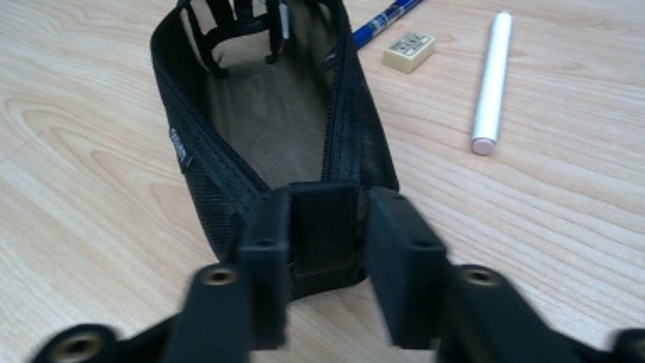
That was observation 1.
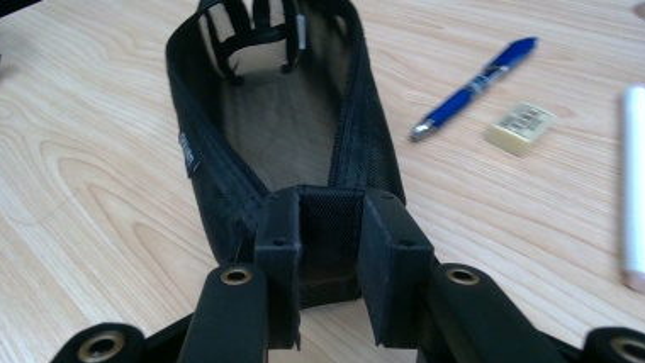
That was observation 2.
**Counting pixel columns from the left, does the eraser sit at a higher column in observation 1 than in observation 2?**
no

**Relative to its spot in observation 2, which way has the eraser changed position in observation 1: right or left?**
left

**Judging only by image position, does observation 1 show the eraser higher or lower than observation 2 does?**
higher

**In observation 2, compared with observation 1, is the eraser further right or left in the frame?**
right

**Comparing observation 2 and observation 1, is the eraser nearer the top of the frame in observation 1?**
yes

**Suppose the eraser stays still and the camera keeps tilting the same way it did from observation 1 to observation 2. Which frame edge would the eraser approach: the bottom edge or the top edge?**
the bottom edge

